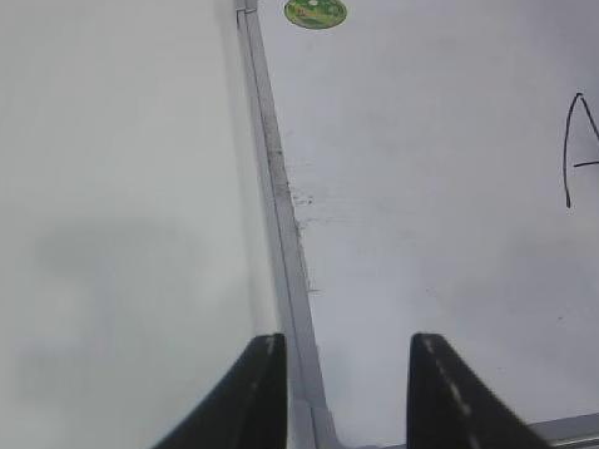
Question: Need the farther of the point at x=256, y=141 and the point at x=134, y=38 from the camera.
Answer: point at x=134, y=38

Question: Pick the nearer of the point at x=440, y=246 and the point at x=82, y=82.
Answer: point at x=440, y=246

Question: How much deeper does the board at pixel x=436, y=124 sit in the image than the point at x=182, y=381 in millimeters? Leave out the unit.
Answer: 115

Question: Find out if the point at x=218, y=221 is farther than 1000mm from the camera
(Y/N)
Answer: N

